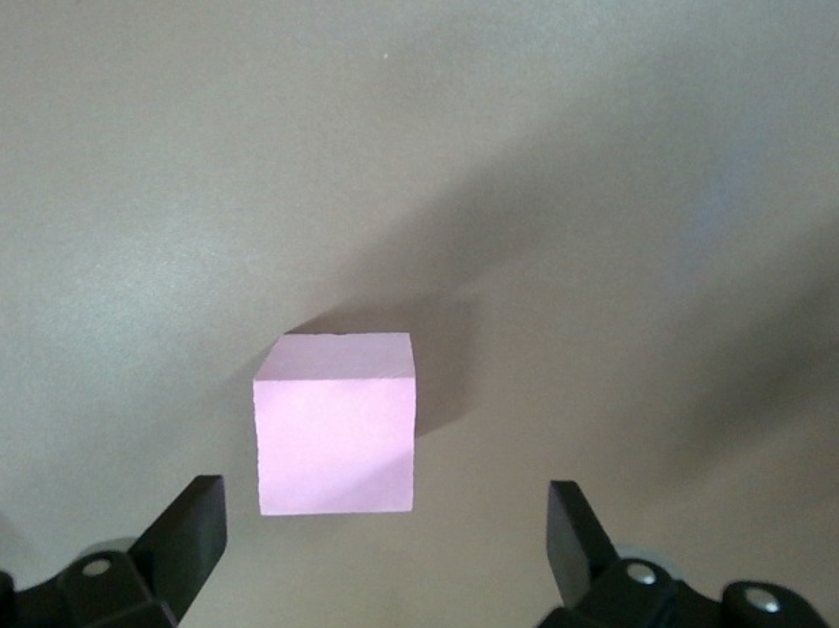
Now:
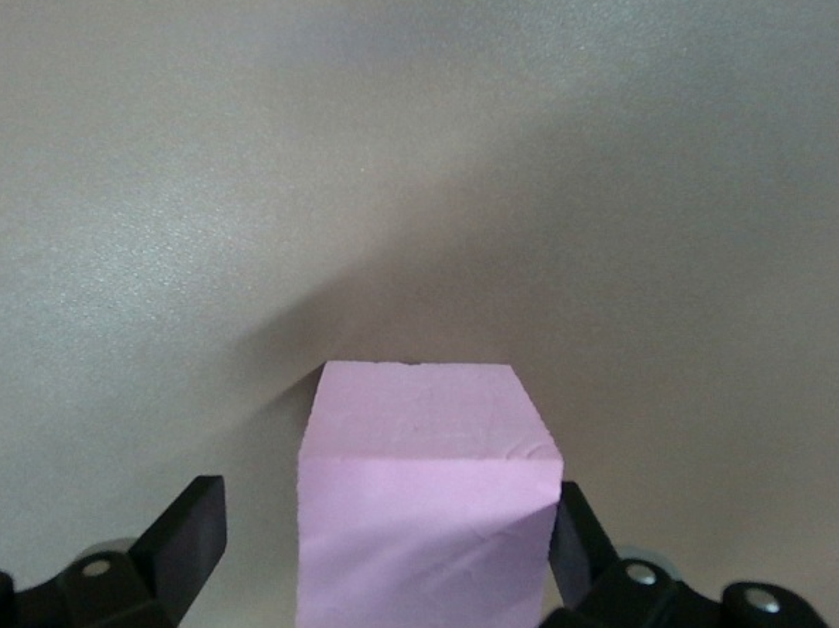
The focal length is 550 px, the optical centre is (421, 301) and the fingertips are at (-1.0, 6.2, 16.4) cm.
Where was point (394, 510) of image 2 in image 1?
[313, 413]
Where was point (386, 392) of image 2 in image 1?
[317, 349]
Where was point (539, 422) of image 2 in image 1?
[411, 360]
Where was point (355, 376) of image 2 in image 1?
[299, 342]
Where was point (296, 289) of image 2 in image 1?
[259, 286]
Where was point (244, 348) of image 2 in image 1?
[225, 328]
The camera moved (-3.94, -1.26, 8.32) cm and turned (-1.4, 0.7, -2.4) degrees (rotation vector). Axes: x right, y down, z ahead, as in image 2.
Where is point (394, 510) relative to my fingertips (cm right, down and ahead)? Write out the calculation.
In image 1: (313, 413)
Lens distortion: small
With the camera's turn undone = (313, 413) rotated by (1.4, -0.7, 2.4) degrees = (302, 395)
Disparity in y = 395 - 510 = -115 px
Pixels from centre = 395 - 301 = 94 px
Depth = (focal length * move down - pixels from centre * move ahead) / disparity = (550 * (-1.26) - 94 * 8.32) / (-115) = (-693 - 782.08) / (-115) = -1475.08 / (-115) = 12.8 cm
Right of the camera = (x - centre x) * depth / focal length = (394 - 421) * 12.8 / 550 = -0.6 cm
Down from the camera = (y - centre y) * depth / focal length = (510 - 301) * 12.8 / 550 = 4.9 cm
From the fingertips = (right, down, depth) - fingertips = (-0.6, 4.9, 12.8) - (-1.0, 6.2, 16.4) = (0.4, -1.3, -3.6) cm
Would the fingertips close on that exact spot? maybe
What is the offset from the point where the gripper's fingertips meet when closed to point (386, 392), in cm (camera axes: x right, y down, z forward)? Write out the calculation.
In image 1: (317, 349)
Lens distortion: small
With the camera's turn undone = (317, 349) rotated by (1.4, -0.7, 2.4) degrees = (309, 331)
Disparity in x = 309 - 386 = -77 px
Pixels from centre = 309 - 421 = -112 px
Depth = (focal length * move right - pixels from centre * move ahead) / disparity = (550 * (-3.94) - (-112) * 8.32) / (-77) = (-2167 - (-931.84)) / (-77) = -1235.16 / (-77) = 16.0 cm
Right of the camera = (x - centre x) * depth / focal length = (386 - 421) * 16.0 / 550 = -1.0 cm
Down from the camera = (y - centre y) * depth / focal length = (392 - 301) * 16.0 / 550 = 2.6 cm
From the fingertips = (right, down, depth) - fingertips = (-1.0, 2.6, 16.0) - (-1.0, 6.2, 16.4) = (0.0, -3.6, -0.4) cm
Would the fingertips close on that exact spot? no
